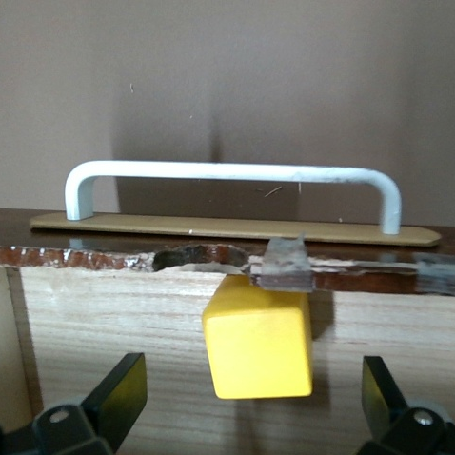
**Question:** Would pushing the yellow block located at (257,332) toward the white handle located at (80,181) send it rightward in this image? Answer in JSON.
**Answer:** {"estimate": "no"}

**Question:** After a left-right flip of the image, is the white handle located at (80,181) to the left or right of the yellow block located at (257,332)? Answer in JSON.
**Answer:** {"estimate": "right"}

